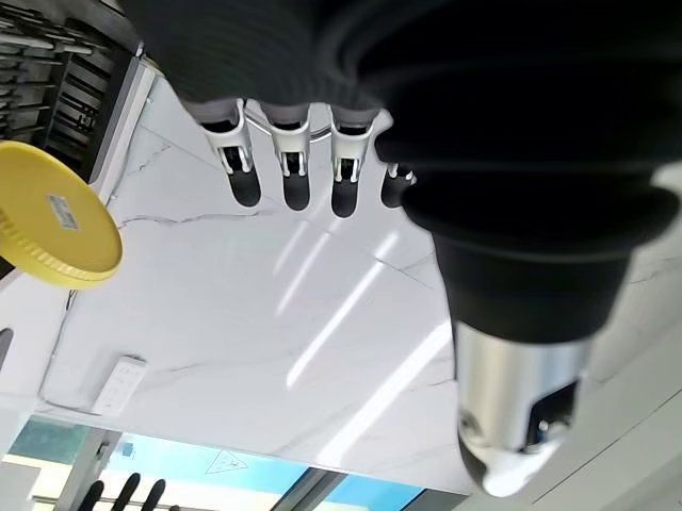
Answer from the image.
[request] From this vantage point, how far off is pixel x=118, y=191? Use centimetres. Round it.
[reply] About 69 cm.
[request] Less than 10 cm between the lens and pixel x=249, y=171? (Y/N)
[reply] N
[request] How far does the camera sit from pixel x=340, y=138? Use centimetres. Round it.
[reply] Close to 14 cm.
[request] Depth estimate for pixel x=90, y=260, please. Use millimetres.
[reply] Estimated at 399 mm.
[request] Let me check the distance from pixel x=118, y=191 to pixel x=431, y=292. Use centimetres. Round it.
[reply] Looks like 79 cm.
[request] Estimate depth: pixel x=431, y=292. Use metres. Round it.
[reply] It's about 0.95 m away.
